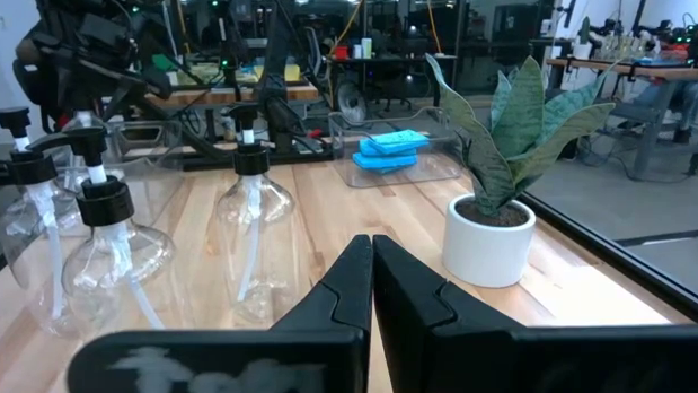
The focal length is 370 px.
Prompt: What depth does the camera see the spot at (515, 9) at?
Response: 434.5 cm

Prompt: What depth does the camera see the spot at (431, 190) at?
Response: 64.7 cm

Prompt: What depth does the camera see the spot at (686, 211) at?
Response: 236.8 cm

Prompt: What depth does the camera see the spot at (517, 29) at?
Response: 441.5 cm

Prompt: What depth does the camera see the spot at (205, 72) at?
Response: 176.9 cm

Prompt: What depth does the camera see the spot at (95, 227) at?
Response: 23.1 cm

